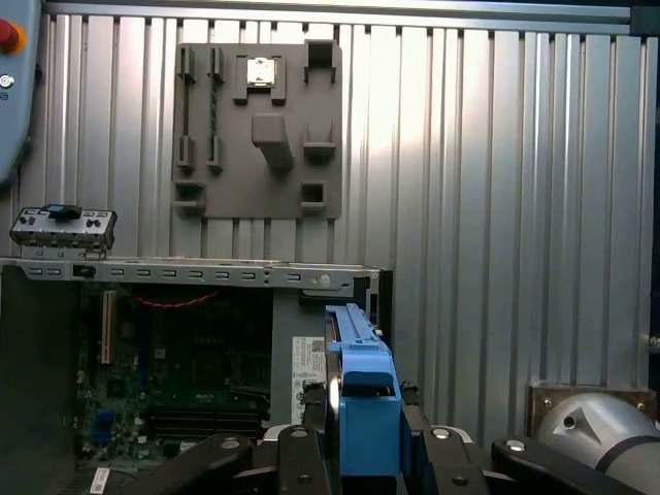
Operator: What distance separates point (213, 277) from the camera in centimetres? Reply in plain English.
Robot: 33.9cm from the camera.
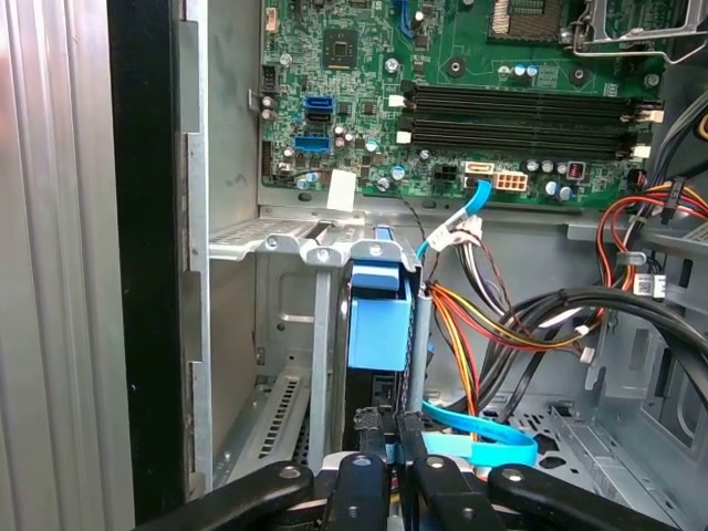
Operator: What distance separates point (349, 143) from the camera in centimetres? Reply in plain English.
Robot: 28.0cm from the camera.
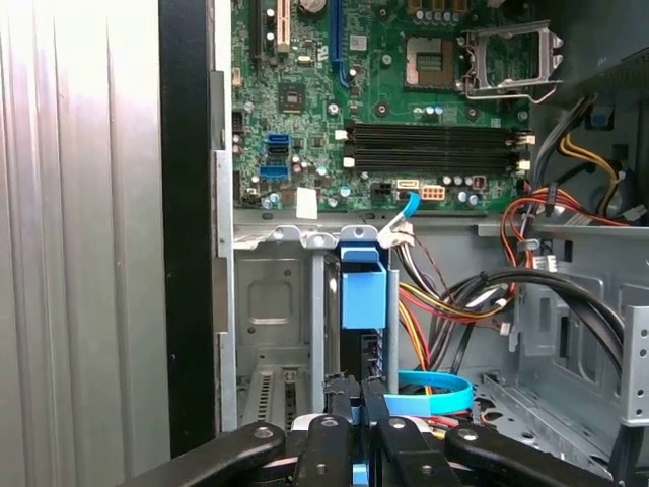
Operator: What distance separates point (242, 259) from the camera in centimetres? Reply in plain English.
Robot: 33.7cm from the camera.
